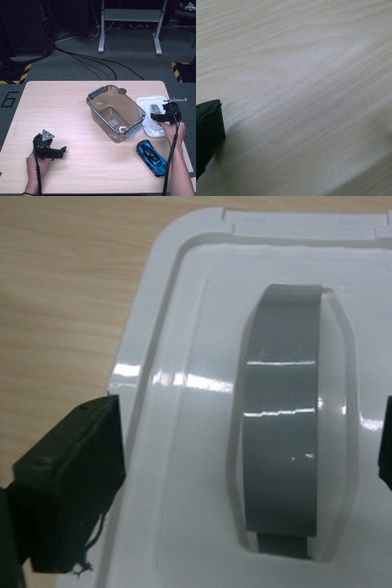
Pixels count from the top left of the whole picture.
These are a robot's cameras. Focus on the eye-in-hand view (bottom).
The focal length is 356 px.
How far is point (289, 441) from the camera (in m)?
0.120
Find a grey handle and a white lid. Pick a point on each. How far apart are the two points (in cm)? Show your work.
Grey handle: pixel (283, 417), depth ≈ 12.2 cm
White lid: pixel (201, 302), depth ≈ 19.4 cm
Gap across the image ≈ 6.5 cm
Depth gap = 19.4 - 12.2 = 7.2 cm
Total distance = √(gap across the image² + depth gap²) = √(6.5² + 7.2²) = 9.7 cm
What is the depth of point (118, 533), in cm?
14.8
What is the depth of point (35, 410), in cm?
17.6
